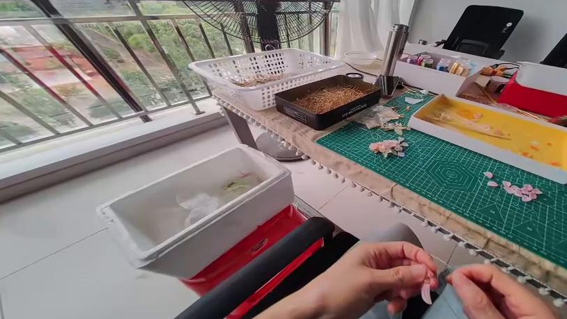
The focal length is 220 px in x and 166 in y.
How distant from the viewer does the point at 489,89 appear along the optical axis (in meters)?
0.536

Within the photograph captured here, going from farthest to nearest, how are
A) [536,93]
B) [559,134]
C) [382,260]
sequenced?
[536,93] > [559,134] > [382,260]

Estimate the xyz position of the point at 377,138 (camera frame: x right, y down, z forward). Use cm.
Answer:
(19.8, -5.8, 43.3)

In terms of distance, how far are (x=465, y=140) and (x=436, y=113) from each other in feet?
0.430

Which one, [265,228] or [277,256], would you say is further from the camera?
[265,228]

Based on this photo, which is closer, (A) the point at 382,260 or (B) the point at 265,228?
(A) the point at 382,260

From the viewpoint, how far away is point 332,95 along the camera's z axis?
513 millimetres

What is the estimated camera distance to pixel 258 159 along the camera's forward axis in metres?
0.596

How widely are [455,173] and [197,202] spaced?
20.44 inches

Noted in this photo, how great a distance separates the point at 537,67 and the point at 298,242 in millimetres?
737

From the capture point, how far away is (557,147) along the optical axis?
32.8cm

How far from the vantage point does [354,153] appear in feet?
1.345

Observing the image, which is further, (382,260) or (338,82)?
(338,82)

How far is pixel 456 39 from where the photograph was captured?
1379 millimetres

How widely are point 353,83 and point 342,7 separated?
170.0cm

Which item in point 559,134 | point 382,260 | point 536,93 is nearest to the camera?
point 382,260

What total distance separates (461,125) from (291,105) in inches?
16.35

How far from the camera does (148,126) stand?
1722 millimetres

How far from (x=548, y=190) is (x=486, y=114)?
29.0 centimetres

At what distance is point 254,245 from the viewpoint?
0.633 meters

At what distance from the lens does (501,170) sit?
32.3cm

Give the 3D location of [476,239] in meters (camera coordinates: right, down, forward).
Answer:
(0.273, 0.157, 0.275)

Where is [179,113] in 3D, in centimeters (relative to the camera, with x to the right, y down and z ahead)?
(-66.4, -42.9, 171.4)
